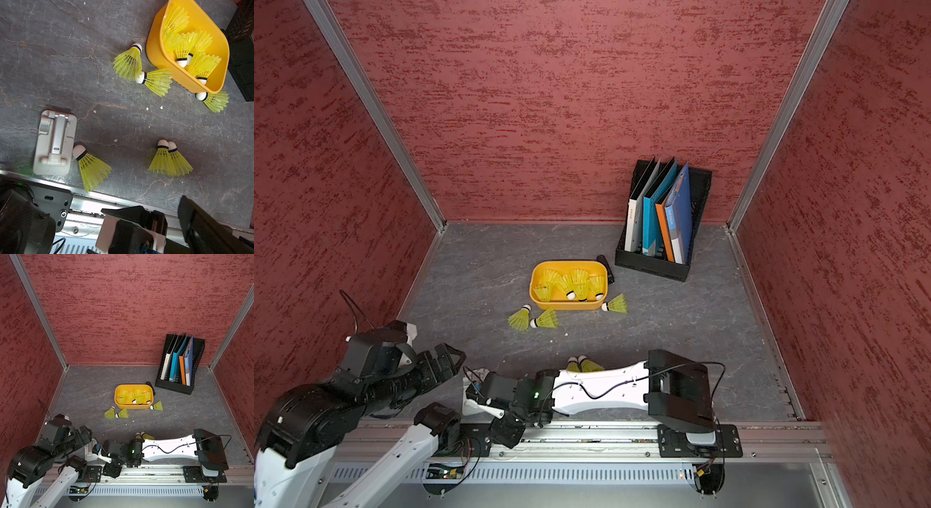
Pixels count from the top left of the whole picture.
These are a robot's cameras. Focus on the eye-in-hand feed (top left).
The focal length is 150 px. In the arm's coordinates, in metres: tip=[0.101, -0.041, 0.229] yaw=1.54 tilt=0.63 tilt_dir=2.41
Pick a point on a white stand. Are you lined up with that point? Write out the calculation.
White stand: at (54, 141)
Going straight down, the gripper lands at: (58, 151)
Gap right in the picture ≈ -0.006 m
Gap up in the picture ≈ 0.016 m
Picture right, in the arm's axes = (cos(yaw), sin(yaw)) = (cos(1.54), sin(1.54)) = (0.031, 1.000)
Picture up, in the arm's axes = (-sin(yaw), cos(yaw)) = (-1.000, 0.031)
Move = gap right × picture right + gap up × picture up = -0.006 × (0.031, 1.000) + 0.016 × (-1.000, 0.031) = (-0.016, -0.006) m
Target = tip + move = (0.101, -0.041) + (-0.016, -0.006) = (0.085, -0.047) m
Length of the move = √((-0.016)² + (-0.006)²) = 0.017 m
Lined up (within 0.02 m)? 0.017 < 0.02, so yes
